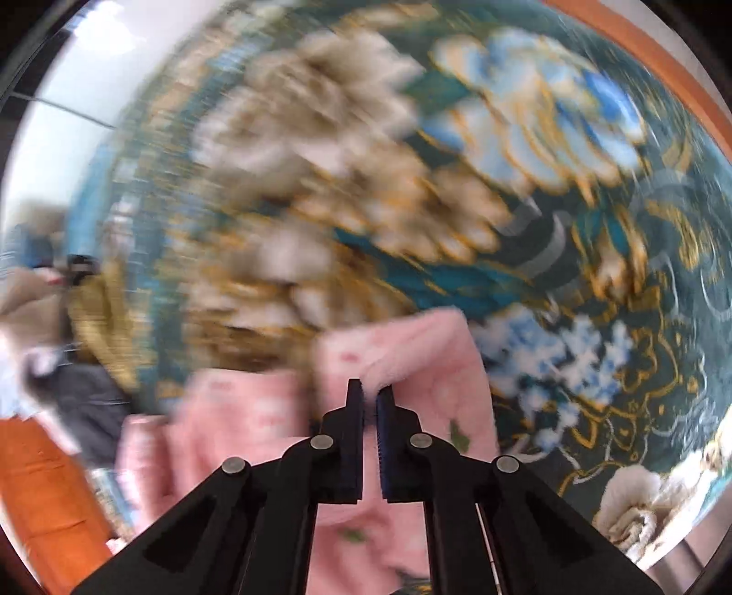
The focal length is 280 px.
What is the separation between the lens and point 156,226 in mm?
316

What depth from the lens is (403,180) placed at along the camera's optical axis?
7.23 inches

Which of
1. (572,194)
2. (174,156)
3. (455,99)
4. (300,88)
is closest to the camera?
(572,194)

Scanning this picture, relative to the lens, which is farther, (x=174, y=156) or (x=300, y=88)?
(x=174, y=156)

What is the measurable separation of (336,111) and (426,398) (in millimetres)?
247

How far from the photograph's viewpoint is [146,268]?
0.320 meters

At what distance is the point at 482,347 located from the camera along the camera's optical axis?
16.1 cm

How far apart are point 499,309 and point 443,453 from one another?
11.3 cm

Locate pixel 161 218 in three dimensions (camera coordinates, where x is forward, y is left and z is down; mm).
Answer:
(312, 297, -138)

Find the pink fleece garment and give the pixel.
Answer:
(411, 352)

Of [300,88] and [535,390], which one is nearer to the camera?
[535,390]

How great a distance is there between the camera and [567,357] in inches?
5.44

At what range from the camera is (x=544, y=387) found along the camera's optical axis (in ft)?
0.470

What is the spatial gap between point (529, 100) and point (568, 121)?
35mm

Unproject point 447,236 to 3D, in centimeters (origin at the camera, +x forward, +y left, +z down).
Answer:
(17.2, -5.4, -4.9)

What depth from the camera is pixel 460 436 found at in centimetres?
13.8

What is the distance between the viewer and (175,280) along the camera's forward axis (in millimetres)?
282

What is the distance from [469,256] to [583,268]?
0.079 meters
